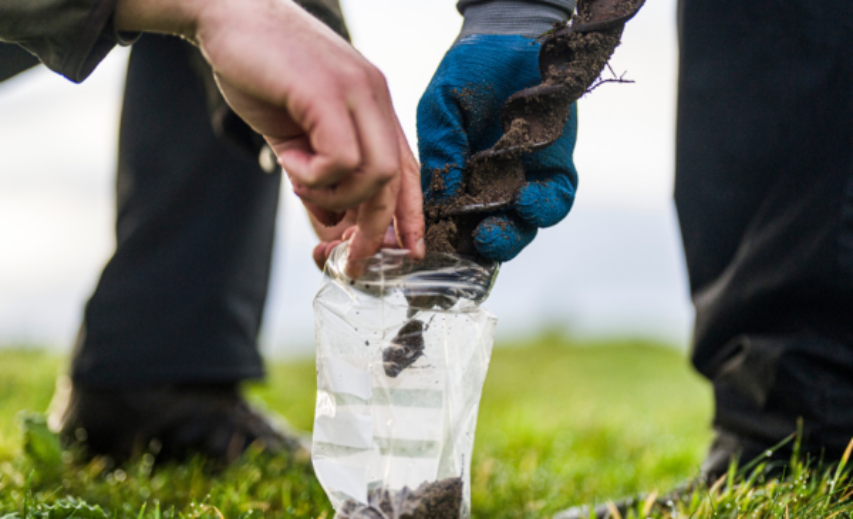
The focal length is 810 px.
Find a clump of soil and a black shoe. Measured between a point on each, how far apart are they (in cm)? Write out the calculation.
Clump of soil: at (404, 349), depth ≈ 41.0 cm
Black shoe: at (165, 421), depth ≈ 69.8 cm
Difference in the image plane ≈ 23.4 cm
Depth difference = 69.8 - 41.0 = 28.8 cm
Straight-line distance = √(difference in the image plane² + depth difference²) = √(23.4² + 28.8²) = 37.1 cm
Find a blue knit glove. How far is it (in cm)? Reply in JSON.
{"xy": [478, 128], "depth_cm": 44.1}
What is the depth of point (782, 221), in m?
0.55
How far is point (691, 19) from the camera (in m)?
0.56
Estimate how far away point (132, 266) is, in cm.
73.0
